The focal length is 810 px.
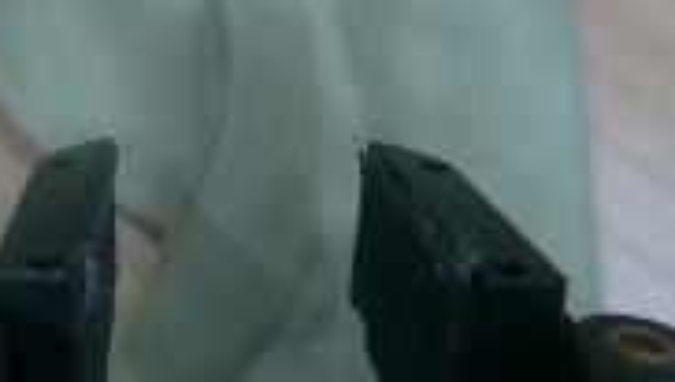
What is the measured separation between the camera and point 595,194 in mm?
142

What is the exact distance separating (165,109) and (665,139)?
8.5cm

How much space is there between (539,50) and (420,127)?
2.3 centimetres

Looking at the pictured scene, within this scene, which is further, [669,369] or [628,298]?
[628,298]

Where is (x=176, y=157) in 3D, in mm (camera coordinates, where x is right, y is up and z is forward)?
(-22, 5, 109)

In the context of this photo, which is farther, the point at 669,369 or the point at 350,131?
the point at 350,131

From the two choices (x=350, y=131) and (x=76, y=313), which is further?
(x=350, y=131)

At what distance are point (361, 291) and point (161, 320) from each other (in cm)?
2.5

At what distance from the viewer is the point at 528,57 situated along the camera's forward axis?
0.413 ft

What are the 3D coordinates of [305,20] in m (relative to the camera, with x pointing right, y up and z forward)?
(-0.005, 0.025, 0.120)

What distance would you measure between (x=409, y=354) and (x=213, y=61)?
1.93 inches

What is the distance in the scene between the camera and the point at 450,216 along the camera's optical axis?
8.4 cm

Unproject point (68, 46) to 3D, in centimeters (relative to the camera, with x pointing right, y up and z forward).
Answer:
(-3.9, 2.1, 11.2)

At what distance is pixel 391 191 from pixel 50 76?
0.176ft

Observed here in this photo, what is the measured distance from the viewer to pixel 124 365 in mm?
99

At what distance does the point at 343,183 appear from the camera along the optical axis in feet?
0.374

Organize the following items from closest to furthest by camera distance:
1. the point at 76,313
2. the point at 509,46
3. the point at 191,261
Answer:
the point at 76,313, the point at 191,261, the point at 509,46

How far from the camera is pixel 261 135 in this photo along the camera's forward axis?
0.354 feet

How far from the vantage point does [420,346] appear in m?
0.084

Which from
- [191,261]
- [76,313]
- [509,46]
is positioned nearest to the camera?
[76,313]

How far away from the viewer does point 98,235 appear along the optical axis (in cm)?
7.9

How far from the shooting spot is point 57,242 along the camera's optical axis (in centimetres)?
7.2
